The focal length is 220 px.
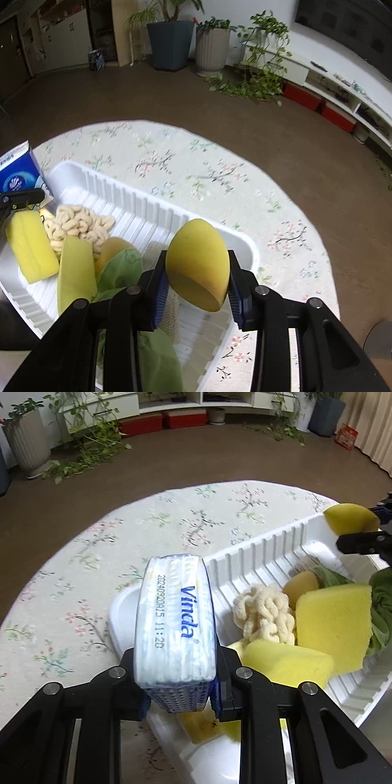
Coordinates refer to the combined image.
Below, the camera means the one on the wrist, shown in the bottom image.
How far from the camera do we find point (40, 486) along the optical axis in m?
1.022

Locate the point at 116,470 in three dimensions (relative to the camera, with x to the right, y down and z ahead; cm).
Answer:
(-45.7, -67.7, 107.6)

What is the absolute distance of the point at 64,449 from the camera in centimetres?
116.5

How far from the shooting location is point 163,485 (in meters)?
1.010

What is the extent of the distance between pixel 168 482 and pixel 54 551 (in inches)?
25.64

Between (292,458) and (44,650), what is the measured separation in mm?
1722

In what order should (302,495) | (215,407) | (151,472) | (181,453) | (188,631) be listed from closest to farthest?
(188,631) → (302,495) → (151,472) → (181,453) → (215,407)

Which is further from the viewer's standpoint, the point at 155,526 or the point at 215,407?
the point at 215,407

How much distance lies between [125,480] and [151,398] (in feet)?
3.053

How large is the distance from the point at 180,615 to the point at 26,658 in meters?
0.182

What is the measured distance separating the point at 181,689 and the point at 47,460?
167.8 cm

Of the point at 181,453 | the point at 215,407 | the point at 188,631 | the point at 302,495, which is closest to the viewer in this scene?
the point at 188,631

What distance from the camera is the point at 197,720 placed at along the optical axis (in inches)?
4.42

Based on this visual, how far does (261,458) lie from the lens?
4.000ft

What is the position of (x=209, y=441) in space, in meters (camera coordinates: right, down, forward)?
(0.114, -1.034, 1.299)

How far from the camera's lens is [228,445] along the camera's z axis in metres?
1.283

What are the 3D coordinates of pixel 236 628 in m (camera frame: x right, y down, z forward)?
(0.035, 0.035, 0.183)

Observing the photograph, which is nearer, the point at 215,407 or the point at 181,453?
the point at 181,453

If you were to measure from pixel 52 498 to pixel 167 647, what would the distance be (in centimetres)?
130.2

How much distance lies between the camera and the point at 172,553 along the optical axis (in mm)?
220

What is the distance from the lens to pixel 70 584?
195 millimetres

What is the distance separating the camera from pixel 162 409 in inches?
46.90

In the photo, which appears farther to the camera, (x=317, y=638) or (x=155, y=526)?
(x=155, y=526)
